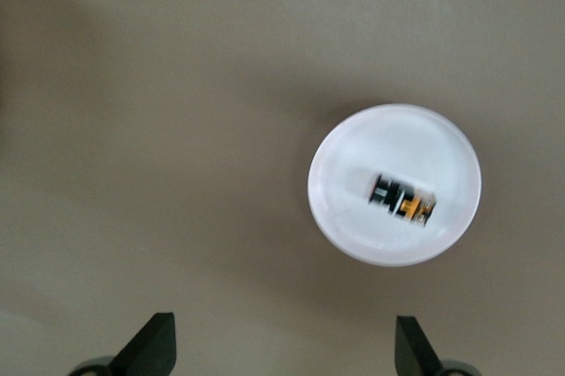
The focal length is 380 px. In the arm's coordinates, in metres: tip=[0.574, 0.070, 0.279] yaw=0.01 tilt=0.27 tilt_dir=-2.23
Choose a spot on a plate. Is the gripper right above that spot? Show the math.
Plate: pixel (348, 208)
Spot straight below the gripper: (342, 163)
Gap right in the picture ≈ 0.007 m
Gap up in the picture ≈ -0.054 m
Picture right, in the arm's axes = (cos(yaw), sin(yaw)) = (cos(0.01), sin(0.01)) = (1.000, 0.010)
Picture up, in the arm's axes = (-sin(yaw), cos(yaw)) = (-0.010, 1.000)
Move = gap right × picture right + gap up × picture up = 0.007 × (1.000, 0.010) + (-0.054) × (-0.010, 1.000) = (0.008, -0.054) m
Goal = tip + move = (0.574, 0.070) + (0.008, -0.054) = (0.582, 0.016) m
Distance to move = √(0.008² + (-0.054)²) = 0.055 m
Lined up (within 0.02 m)? 0.055 ≥ 0.02, so no
